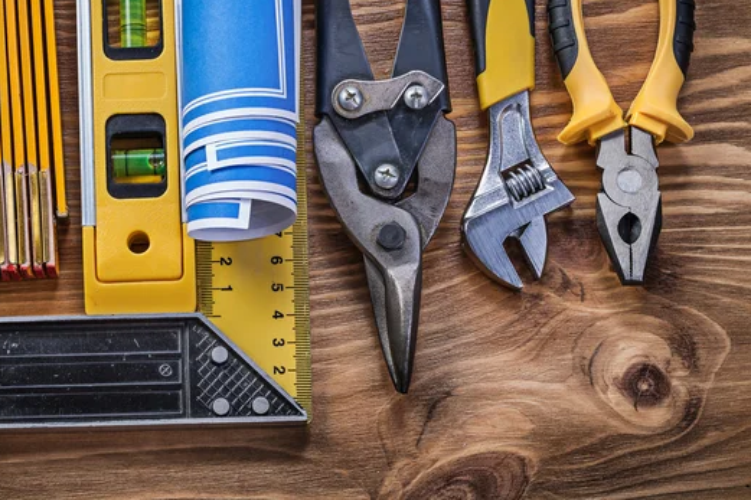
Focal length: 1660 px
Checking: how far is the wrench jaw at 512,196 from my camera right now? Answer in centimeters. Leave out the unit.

60.0

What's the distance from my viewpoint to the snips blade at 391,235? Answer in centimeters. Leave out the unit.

59.1

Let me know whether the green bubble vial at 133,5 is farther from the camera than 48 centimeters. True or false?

true

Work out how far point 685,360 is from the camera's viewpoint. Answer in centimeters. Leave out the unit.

61.0

